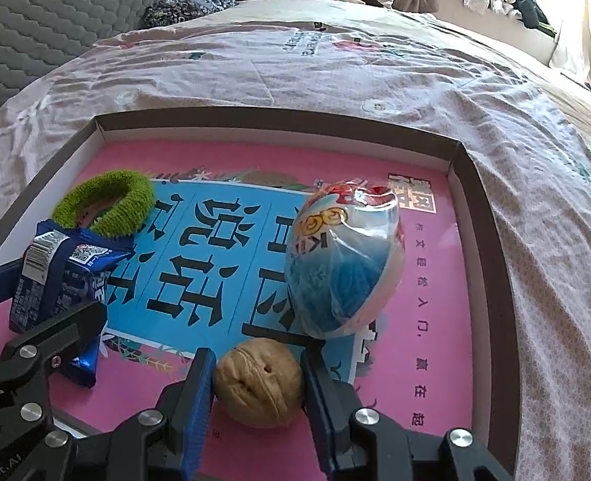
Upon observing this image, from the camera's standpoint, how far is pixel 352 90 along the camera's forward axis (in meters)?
0.29

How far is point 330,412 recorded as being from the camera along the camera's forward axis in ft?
0.24

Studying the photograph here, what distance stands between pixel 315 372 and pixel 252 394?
23mm

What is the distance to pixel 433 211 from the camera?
0.626 feet

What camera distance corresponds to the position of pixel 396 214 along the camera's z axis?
119 millimetres

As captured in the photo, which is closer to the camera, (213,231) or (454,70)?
(213,231)

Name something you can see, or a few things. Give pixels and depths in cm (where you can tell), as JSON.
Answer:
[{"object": "walnut", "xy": [258, 387], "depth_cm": 9.5}, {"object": "wrapped blue toy egg", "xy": [346, 260], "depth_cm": 10.8}, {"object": "shallow box lid", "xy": [486, 203], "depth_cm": 16.0}, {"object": "green fuzzy hair tie", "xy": [108, 206]}, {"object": "blue snack packet", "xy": [56, 276], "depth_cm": 11.6}]

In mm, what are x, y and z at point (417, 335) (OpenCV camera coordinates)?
(59, 43, 138)

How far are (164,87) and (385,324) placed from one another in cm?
33.0

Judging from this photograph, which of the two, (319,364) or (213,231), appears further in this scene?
(213,231)

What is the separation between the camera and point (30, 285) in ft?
0.38

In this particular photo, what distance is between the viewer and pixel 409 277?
6.28 inches

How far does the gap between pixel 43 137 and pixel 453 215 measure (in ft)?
1.37

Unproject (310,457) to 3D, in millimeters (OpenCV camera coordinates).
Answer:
(8, 84, 103)

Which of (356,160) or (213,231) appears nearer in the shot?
(213,231)

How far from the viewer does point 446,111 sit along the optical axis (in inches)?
10.72

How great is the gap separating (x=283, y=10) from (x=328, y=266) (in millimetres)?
1021

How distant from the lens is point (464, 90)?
33.2cm
